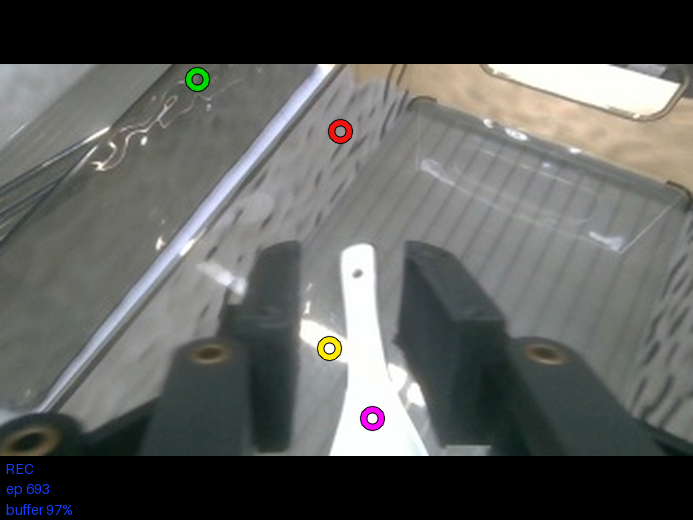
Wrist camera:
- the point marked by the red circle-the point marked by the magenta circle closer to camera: point marked by the magenta circle
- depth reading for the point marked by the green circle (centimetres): 20.0
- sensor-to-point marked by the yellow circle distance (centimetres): 20.6
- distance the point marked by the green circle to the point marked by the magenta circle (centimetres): 16.1
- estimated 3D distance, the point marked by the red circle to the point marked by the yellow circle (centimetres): 9.8
